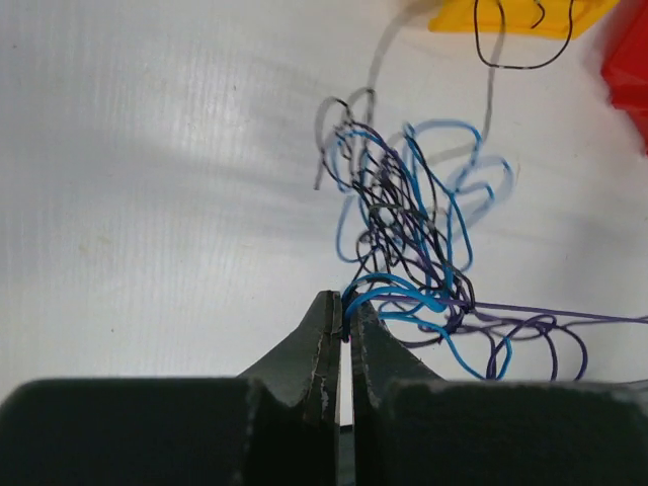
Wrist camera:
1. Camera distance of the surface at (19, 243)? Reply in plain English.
Depth: 8.7 in.
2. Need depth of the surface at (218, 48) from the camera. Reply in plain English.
Roughly 8.6 in from the viewpoint.
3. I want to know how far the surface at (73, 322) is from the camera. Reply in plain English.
The camera is 9.5 in from the surface at (73, 322).
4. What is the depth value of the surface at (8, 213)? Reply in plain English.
8.4 in.
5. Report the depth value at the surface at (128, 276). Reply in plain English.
9.6 in or so.
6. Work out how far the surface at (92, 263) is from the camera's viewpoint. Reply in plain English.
Roughly 9.3 in from the viewpoint.
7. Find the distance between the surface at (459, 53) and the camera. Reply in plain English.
Estimated at 10.5 in.
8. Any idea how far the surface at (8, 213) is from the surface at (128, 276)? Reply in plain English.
2.4 in or so.
